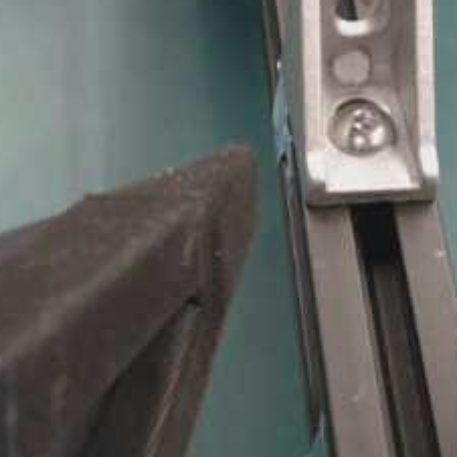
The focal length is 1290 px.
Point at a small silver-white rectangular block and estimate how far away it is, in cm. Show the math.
Pixel: (360, 25)
Opposite edges: (284, 67), (433, 64)
Span in pixels = sqrt((433 - 284)**2 + (67 - 64)**2) = 149 px
Actual span ~ 2.2 cm
Distance = focal length * actual span / span in pixels = 1290 * 2.2 / 149 = 19.0 cm
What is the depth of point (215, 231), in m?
0.147
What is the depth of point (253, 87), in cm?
24.3
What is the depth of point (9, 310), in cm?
10.7
